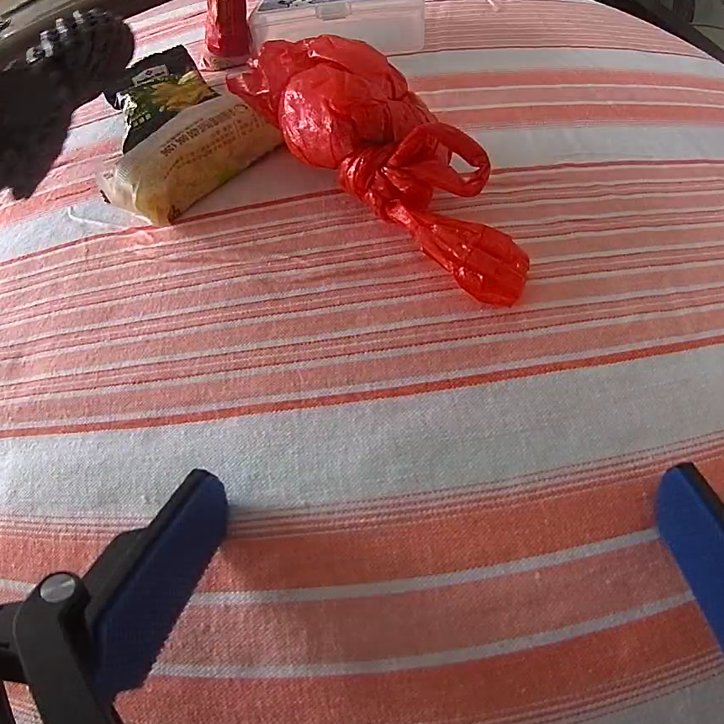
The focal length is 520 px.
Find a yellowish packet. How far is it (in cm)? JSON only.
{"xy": [197, 159], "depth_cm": 15.9}
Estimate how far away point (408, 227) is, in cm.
14.1
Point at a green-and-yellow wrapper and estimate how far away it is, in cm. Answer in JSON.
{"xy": [163, 96], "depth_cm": 19.5}
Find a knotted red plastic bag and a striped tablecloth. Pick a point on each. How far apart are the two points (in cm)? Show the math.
Knotted red plastic bag: pixel (356, 108), depth ≈ 13.6 cm
Striped tablecloth: pixel (441, 369), depth ≈ 13.1 cm
Offset across the image ≈ 7.7 cm
Depth offset = 13.6 - 13.1 = 0.5 cm
Distance = sqrt(offset across the image^2 + depth offset^2) = sqrt(7.7^2 + 0.5^2) = 7.7 cm
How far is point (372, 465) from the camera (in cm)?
11.6
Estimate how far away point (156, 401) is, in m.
0.12
